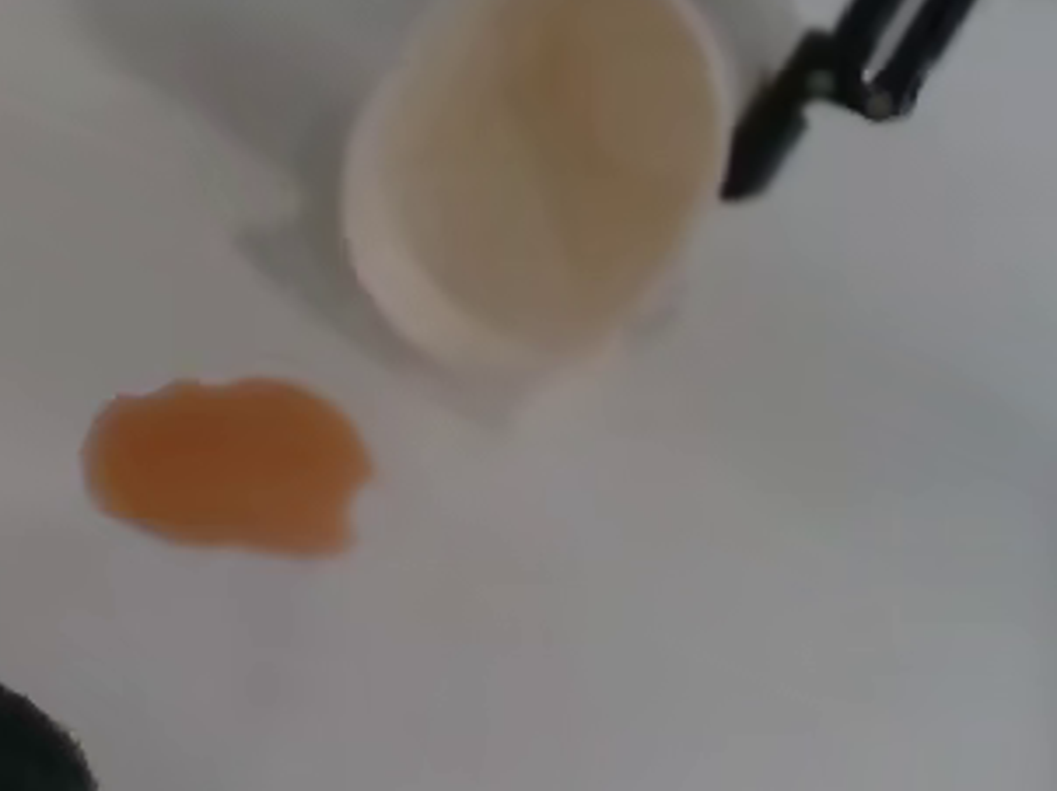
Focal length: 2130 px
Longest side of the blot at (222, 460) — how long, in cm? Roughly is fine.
5 cm.
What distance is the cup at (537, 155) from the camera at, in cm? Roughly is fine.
39 cm.
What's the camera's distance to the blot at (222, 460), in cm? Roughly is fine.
35 cm.
